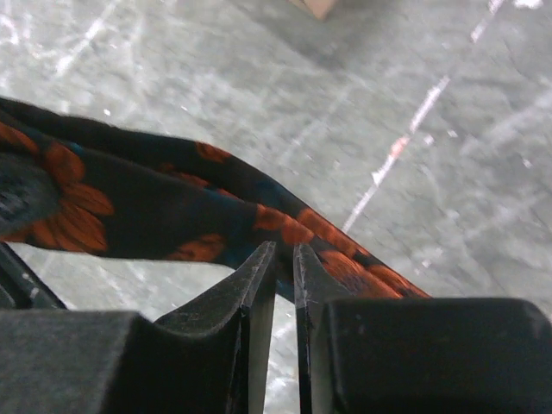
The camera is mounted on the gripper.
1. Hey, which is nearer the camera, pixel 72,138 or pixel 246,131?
pixel 72,138
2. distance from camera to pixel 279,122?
17.4 cm
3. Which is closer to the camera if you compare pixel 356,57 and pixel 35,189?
pixel 35,189
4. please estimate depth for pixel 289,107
17.2 cm
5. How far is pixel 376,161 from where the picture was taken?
15.6 cm
